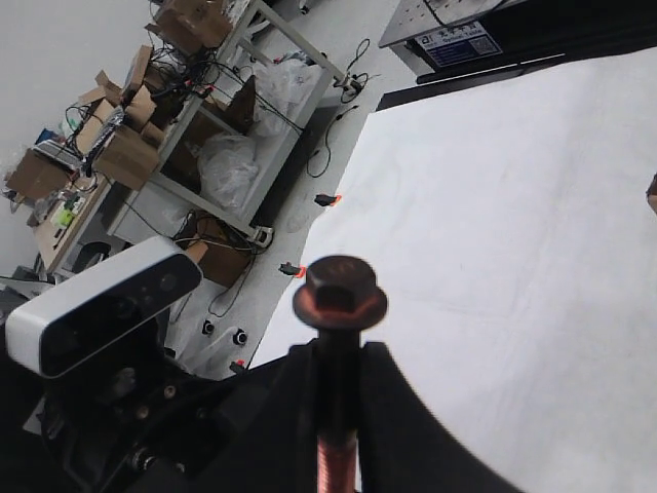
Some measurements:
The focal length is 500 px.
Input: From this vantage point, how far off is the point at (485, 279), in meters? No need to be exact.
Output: It's about 0.47 meters away.
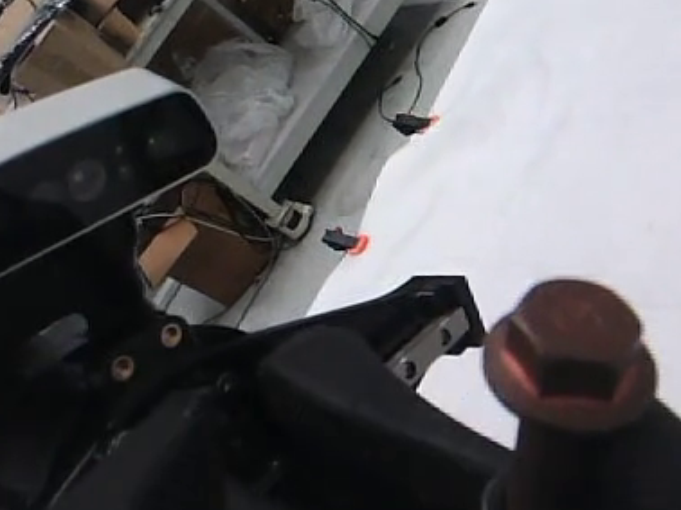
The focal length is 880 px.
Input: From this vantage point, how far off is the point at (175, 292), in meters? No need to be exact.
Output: It's about 2.32 meters away.
